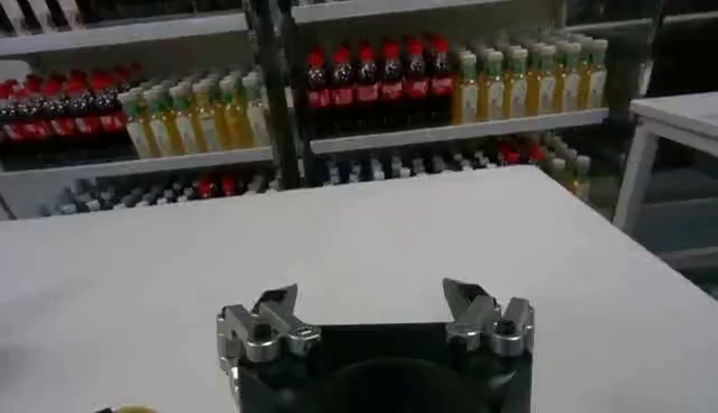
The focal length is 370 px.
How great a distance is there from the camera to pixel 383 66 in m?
1.047

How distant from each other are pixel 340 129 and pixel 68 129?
791mm

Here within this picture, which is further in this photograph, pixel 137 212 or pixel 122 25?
pixel 122 25

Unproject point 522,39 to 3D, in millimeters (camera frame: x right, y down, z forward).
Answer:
(493, -540, 1145)

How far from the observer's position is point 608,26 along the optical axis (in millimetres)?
1054

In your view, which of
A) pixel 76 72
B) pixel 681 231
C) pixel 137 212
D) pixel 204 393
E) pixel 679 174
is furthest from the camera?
pixel 679 174

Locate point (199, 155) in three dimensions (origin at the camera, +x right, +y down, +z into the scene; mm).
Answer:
(-488, -173, 1098)

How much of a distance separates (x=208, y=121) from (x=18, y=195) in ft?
3.192

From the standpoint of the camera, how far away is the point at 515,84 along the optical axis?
104.6 cm

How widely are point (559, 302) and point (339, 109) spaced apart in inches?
34.30

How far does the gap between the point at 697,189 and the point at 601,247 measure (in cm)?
206.2

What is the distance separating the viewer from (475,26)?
1.276m

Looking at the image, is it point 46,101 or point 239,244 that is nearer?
point 239,244

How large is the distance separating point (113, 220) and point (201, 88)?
584mm

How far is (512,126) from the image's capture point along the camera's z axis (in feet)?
3.530

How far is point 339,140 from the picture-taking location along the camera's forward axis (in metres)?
1.085

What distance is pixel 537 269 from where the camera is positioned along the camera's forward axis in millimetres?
397

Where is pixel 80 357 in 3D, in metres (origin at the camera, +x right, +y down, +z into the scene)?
(-0.266, 0.134, 0.344)

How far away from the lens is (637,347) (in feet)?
0.979

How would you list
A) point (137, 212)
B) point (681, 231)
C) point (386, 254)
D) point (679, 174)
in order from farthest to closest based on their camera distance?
point (679, 174) > point (681, 231) > point (137, 212) > point (386, 254)

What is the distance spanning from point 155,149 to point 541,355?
116.0cm

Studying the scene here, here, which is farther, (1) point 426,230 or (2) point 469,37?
(2) point 469,37

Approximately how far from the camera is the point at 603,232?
445 millimetres
